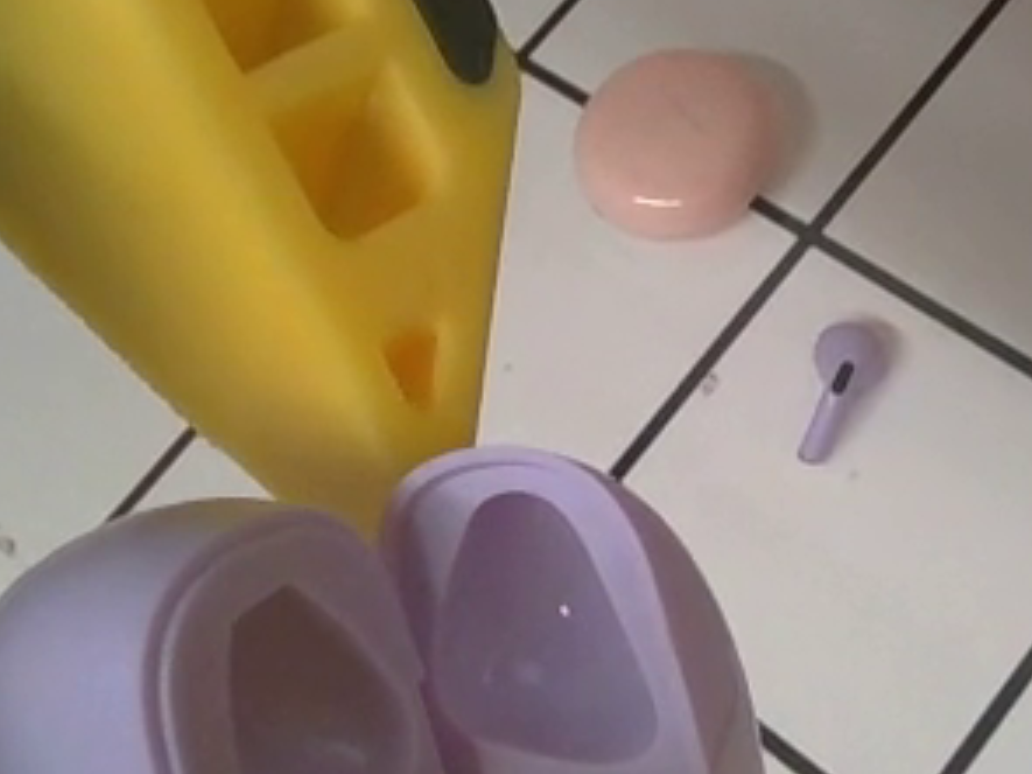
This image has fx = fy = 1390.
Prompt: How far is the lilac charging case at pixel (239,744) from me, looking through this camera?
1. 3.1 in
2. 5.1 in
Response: 1

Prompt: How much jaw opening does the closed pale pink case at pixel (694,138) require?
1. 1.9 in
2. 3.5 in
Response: 1

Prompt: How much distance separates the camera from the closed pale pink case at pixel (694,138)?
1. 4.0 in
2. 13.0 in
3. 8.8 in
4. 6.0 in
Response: 2

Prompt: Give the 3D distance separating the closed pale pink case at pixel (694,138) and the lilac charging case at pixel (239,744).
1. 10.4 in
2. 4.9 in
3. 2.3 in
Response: 1

